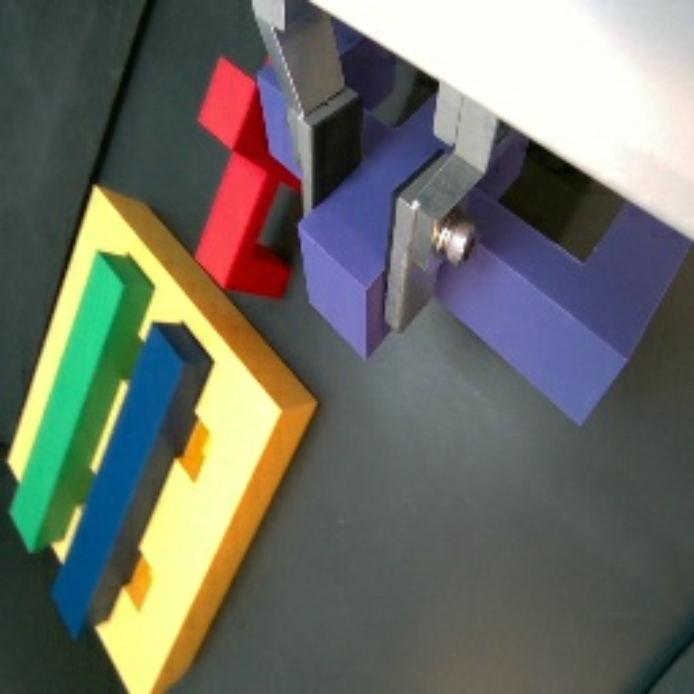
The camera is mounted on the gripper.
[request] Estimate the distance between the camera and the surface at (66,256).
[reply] about 44.9cm
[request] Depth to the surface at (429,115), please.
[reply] about 16.9cm
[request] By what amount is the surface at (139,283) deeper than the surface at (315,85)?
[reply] about 18.3cm
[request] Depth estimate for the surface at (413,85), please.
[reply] about 29.1cm
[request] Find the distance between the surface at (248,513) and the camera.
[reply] about 31.5cm
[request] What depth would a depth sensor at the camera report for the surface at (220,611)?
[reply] about 36.8cm
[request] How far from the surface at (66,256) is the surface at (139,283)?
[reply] about 19.6cm
